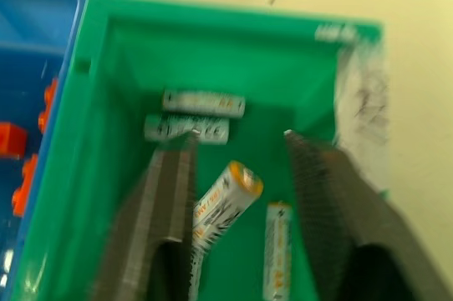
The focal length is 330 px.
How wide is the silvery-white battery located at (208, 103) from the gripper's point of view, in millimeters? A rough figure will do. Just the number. 13
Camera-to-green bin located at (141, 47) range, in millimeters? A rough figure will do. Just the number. 158
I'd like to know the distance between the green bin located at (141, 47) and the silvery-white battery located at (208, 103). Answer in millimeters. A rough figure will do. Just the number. 60
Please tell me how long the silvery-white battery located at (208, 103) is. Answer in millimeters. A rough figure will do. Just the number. 50
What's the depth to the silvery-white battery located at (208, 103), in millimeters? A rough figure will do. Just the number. 201
